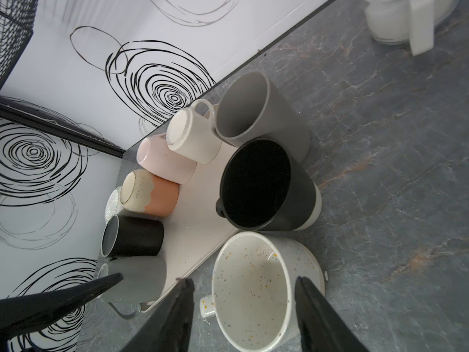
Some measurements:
1. Would the hand remain short of the small black mug @ [133, 238] following a 50 centimetres forward move along its axis? Write 1 for yes and 0 for no.
0
2. How far should you strafe to line up with the pink mug @ [164, 162]? Reply in plain English.
Centering the tool tip on the pink mug @ [164, 162] calls for a sideways translation of 15.5 centimetres left.
3. Is the orange-and-cream mug @ [148, 195] on the left or right of the gripper as seen in the photo? Reply in plain English.
Relative to my fingers, the orange-and-cream mug @ [148, 195] is on my left.
4. Exercise: find the lateral displacement from the fingertips to the white mug @ [193, 134]. Reply in plain English.
The left/right gap between the gripper fingers and the white mug @ [193, 134] measures 8.7 centimetres left.
5. Depth to the orange-and-cream mug @ [148, 195], please. Reply in plain English.
Looking through the camera, the orange-and-cream mug @ [148, 195] is about 40.7 centimetres away.
6. In which lateral direction, left or right, does the small black mug @ [133, 238] sit relative to the gripper? Reply in plain English.
The small black mug @ [133, 238] is positioned to the gripper's left.
7. Teleop check — nudging the hand 20 centimetres forward, would it still be short of the white mug @ [193, 134]? Write 1 for yes and 0 for no.
1
